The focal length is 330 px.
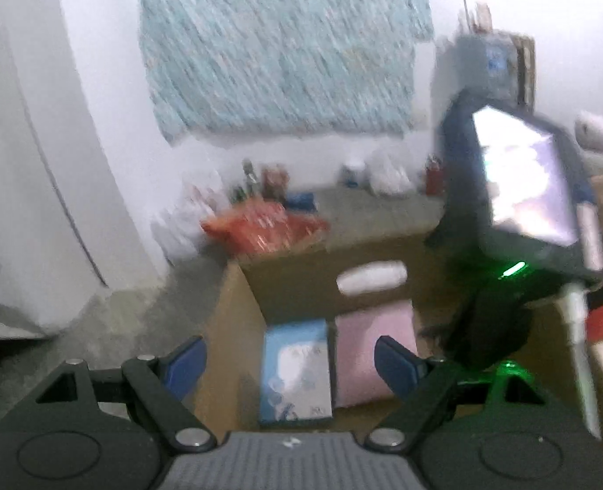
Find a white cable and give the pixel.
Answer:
(580,351)

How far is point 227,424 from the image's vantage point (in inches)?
8.56

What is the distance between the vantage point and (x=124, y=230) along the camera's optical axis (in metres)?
1.275

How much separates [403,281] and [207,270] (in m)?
1.006

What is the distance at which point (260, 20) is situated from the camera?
1215 mm

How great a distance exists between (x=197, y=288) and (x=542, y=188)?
1.161 metres

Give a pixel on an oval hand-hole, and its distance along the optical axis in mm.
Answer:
[371,275], 356 mm

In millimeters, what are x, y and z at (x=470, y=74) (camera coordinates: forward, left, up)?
(1215, -769, 783)

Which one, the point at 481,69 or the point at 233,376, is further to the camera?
the point at 481,69

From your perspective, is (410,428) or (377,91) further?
(377,91)

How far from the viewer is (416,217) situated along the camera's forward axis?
1.290 meters

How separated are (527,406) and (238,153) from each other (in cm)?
160.9

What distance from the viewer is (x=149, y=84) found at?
4.437ft

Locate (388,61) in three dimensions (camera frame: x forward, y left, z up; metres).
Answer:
(1.314, -0.402, 0.843)

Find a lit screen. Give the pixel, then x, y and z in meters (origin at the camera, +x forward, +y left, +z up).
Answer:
[525,183], at (0.133, -0.109, 0.031)

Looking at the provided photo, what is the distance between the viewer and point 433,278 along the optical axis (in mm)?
356

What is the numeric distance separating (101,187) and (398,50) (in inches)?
56.36

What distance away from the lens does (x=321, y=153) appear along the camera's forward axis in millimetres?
1573

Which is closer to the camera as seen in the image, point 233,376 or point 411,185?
point 233,376

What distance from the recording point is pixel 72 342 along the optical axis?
976mm
